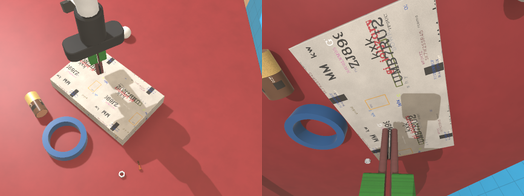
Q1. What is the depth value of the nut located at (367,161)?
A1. 33.7 cm

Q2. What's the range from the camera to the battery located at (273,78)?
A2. 17.3 cm

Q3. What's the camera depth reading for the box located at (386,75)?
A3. 16.2 cm

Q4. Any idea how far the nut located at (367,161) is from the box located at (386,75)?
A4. 26.3 cm

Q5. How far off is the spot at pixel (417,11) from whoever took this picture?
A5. 12.4 cm

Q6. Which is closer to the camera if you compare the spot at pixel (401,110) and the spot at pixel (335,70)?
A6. the spot at pixel (335,70)

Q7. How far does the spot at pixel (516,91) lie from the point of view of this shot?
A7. 22.4 cm

